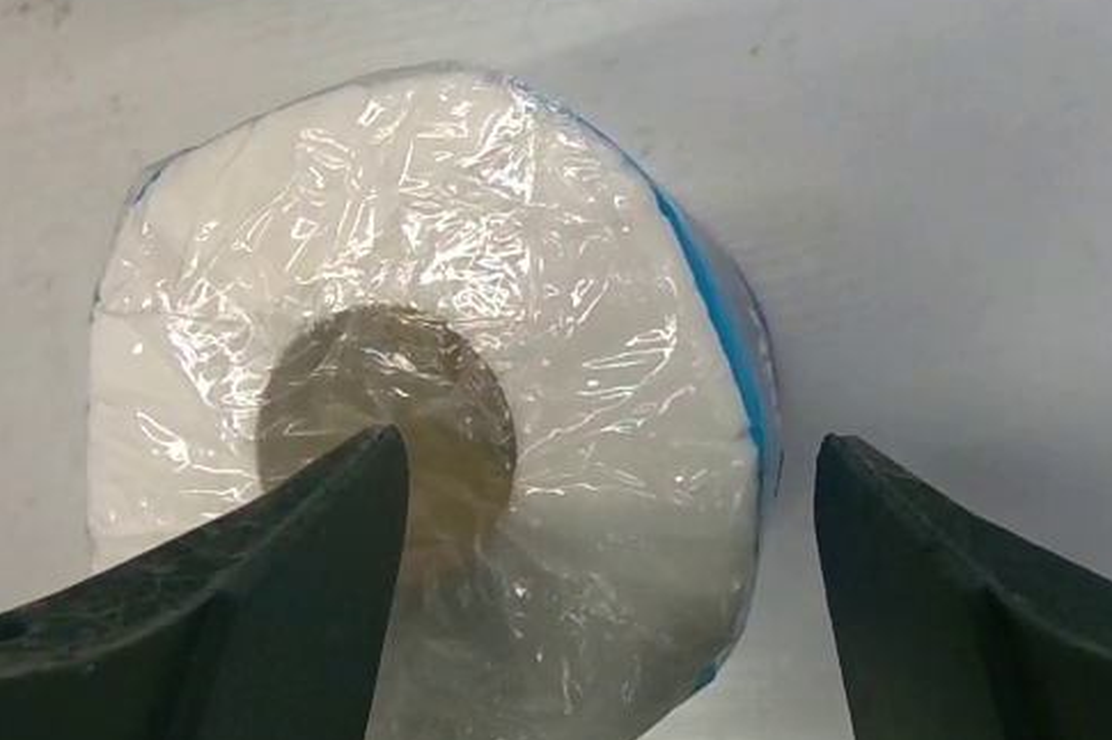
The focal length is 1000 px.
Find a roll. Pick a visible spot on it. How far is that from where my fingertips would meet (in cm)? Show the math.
Where the fingertips would meet: at (610, 453), depth: about 14.9 cm
Roll: at (411, 262), depth: about 13.7 cm
Ahead = object depth - fingertip depth = 13.7 - 14.9 = -1.2 cm
Right of the fingertips: about -2.7 cm
Down from the fingertips: about -2.8 cm
Distance = sqrt(ahead^2 + right^2 + down^2) = sqrt((-1.2)^2 + (-2.7)^2 + (-2.8)^2) = 4.1 cm
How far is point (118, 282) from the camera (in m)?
0.147
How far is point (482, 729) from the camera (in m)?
0.134
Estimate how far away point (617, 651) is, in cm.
13.3
